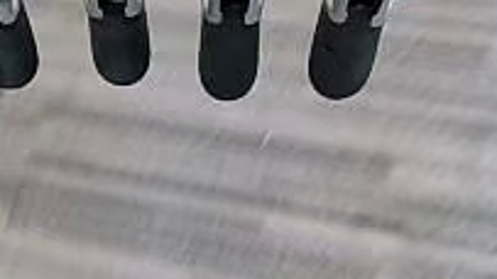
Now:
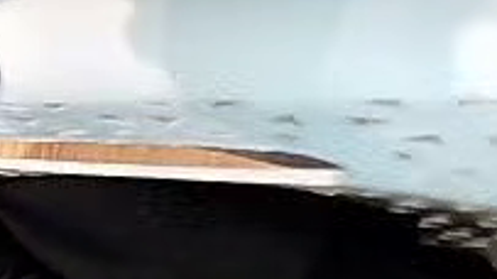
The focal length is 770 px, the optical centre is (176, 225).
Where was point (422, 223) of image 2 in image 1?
out of view
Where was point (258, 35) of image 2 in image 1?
out of view
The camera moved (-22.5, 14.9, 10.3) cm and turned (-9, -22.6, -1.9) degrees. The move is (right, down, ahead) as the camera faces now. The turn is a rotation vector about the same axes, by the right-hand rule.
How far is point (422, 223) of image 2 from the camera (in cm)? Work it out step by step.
In image 1: out of view, so can't triangulate
Depth by eye ≈ 18.7 cm
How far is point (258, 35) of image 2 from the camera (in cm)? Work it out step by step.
In image 1: out of view, so can't triangulate
Depth by eye ≈ 8.9 cm
